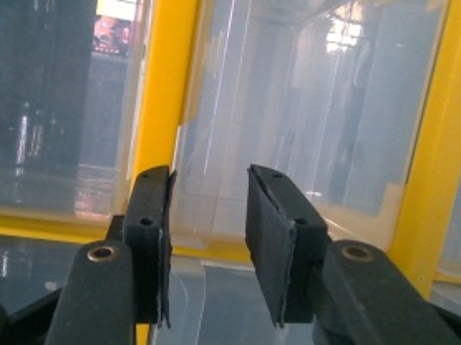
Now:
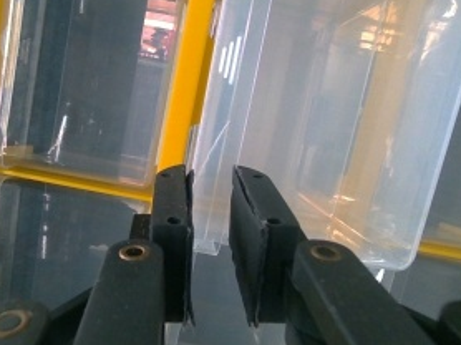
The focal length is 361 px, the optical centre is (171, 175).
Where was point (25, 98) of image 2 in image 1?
out of view
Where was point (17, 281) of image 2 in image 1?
out of view
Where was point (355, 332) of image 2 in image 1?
on the gripper
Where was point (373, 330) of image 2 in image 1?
on the gripper
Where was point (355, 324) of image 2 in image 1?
on the gripper
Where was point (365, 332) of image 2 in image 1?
on the gripper
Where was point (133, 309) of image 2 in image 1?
on the gripper
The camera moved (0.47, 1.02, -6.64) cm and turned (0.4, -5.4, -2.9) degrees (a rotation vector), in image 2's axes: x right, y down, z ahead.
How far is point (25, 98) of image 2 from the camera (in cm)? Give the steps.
In image 1: out of view, so can't triangulate
Estimated depth ≈ 17.4 cm
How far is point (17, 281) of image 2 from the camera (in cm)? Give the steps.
In image 1: out of view, so can't triangulate
Estimated depth ≈ 19.1 cm
